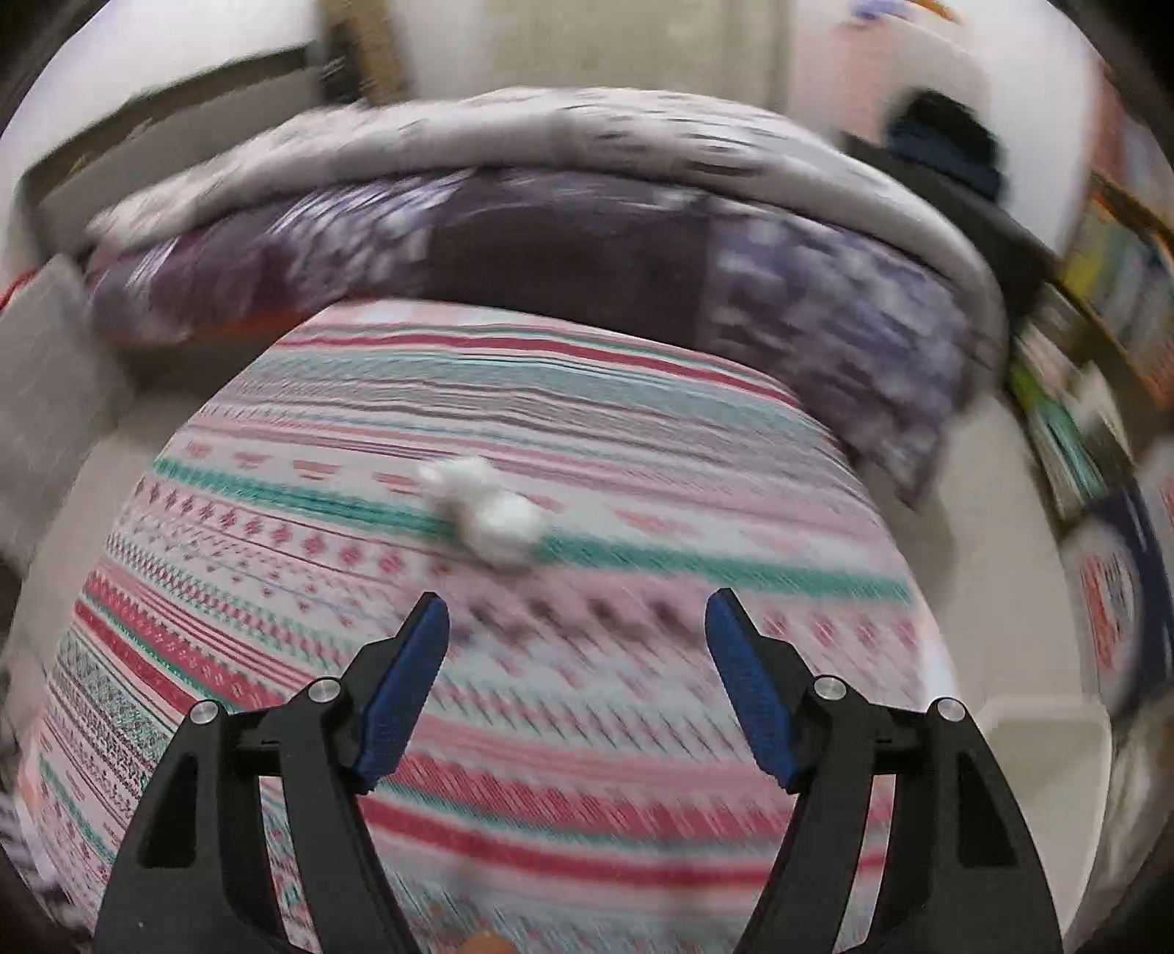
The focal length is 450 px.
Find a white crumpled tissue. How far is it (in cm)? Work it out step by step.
Pixel: (489, 514)
Endpoints: (432, 462), (533, 554)
Span in pixels = sqrt((533 - 432)^2 + (554 - 462)^2) = 137 px
Actual span ≈ 6.6 cm
Depth = focal length * actual span / span in pixels = 450 * 6.6 / 137 = 21.7 cm
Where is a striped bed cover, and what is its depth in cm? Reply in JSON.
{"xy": [661, 808], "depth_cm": 15.7}
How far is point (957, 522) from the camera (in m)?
0.544
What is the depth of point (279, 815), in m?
0.141
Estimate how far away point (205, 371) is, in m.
0.628
